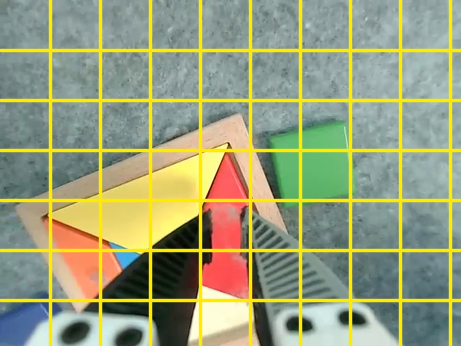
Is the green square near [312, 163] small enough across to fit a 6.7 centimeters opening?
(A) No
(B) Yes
(B)

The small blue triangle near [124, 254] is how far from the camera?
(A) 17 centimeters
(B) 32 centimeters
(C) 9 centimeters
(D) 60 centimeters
(A)

